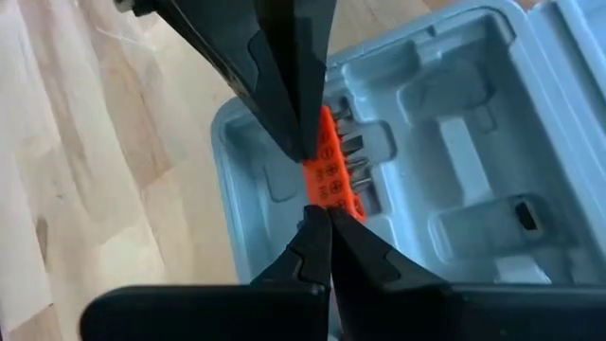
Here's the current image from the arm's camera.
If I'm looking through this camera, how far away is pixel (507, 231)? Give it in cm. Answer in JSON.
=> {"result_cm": 11.2}
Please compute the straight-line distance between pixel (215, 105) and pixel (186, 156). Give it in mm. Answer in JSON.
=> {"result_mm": 32}
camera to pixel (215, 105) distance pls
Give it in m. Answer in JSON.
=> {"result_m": 0.164}
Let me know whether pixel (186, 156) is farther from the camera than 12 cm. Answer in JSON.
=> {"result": true}
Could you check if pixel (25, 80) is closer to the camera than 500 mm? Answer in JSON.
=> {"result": true}
